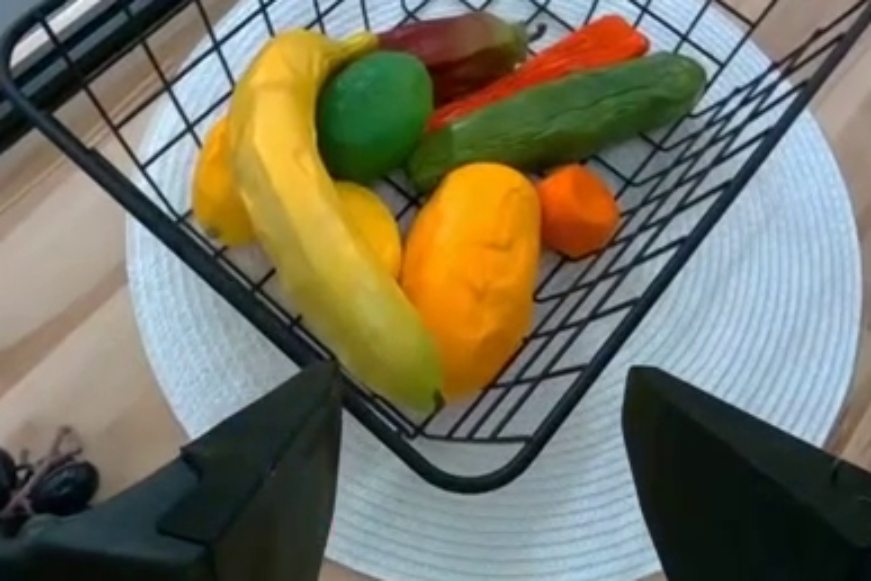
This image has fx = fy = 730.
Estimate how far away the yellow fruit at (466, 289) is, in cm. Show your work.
Real size: about 10.1 cm
Opposite edges: (455, 395), (481, 165)
Size in the image = sqrt((481 - 455)^2 + (395 - 165)^2) = 231 px
Distance from the camera = focal length * real size / size in the image = 730 * 10.1 / 231 = 31.9 cm
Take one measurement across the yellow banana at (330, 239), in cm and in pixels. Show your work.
Real size: about 15.3 cm
Opposite edges: (287, 32), (360, 382)
Size in the image = sqrt((360 - 287)^2 + (382 - 32)^2) = 358 px
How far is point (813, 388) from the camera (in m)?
0.35
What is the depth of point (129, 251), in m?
0.35
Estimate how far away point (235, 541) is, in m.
0.06
